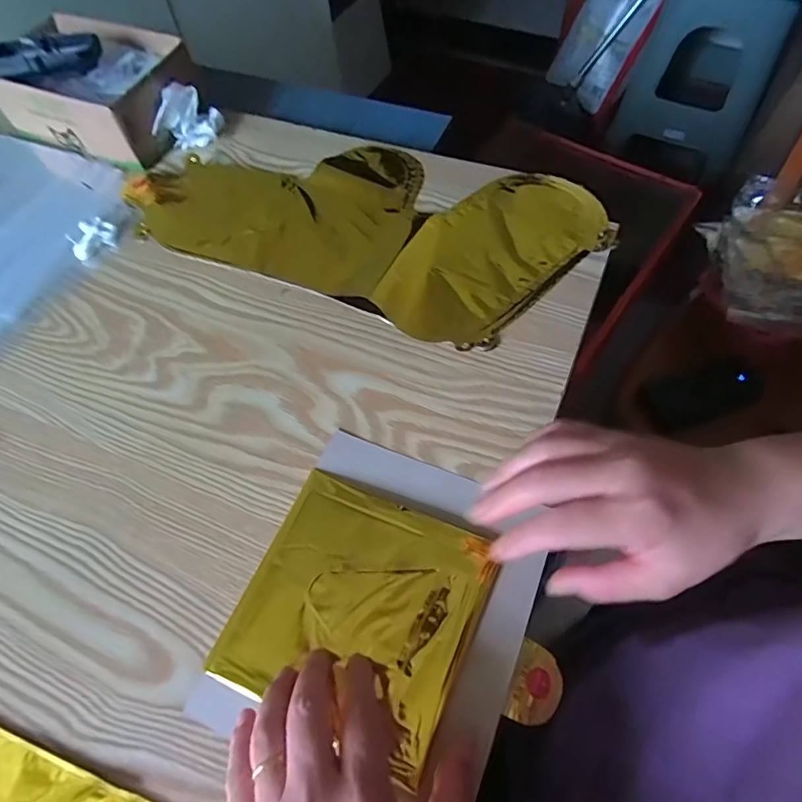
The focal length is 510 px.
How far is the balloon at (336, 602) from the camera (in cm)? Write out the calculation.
Edges: (363, 488), (245, 696)
Actual size ≈ 14.5 cm
Size in pixels = √((363 − 245)² + (696 − 488)²) = 239 px
Distance from the camera = focal length × actual size / size in pixels = 510 × 14.5 / 239 = 30.9 cm
